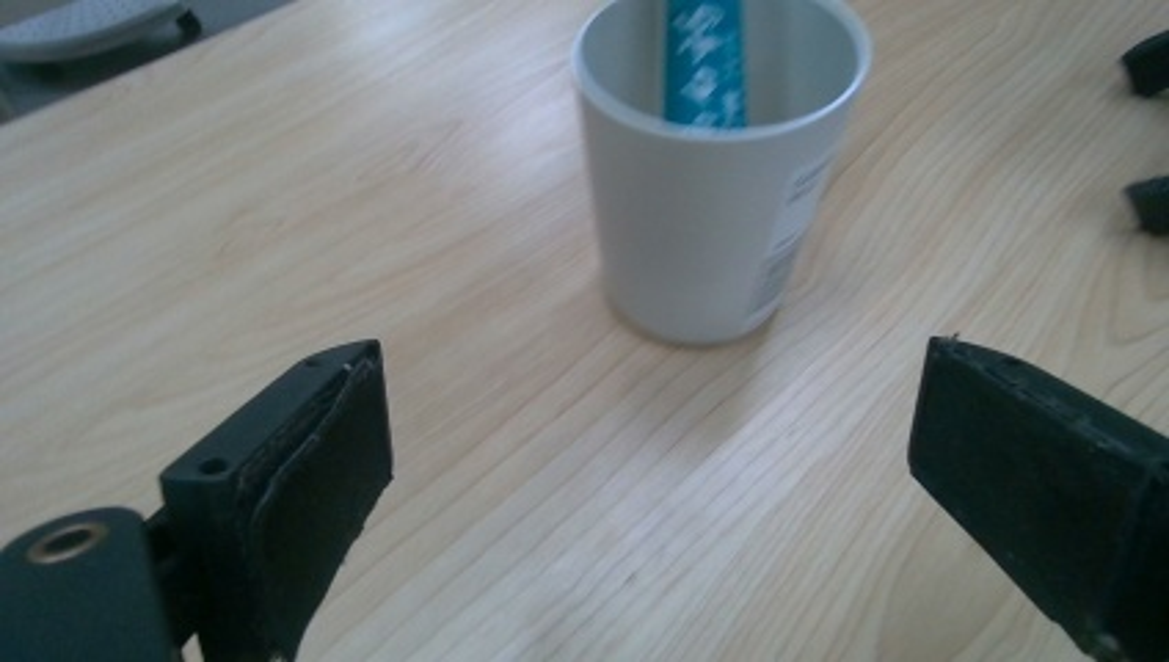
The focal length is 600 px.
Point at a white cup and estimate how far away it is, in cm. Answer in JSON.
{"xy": [704, 191], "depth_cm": 15.5}
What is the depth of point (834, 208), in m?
0.254
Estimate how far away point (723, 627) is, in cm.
16.6
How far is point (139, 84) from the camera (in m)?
0.344
